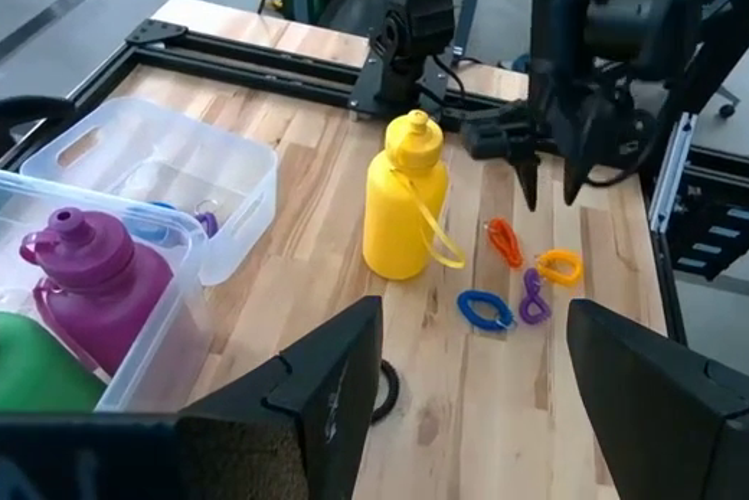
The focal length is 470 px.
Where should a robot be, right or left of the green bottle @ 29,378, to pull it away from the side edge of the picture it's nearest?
Right.
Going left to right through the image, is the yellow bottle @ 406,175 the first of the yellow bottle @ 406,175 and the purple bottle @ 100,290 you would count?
No.
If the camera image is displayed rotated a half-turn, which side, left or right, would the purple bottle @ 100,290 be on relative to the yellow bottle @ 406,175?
Right.
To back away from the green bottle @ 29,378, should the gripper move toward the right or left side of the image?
Right.
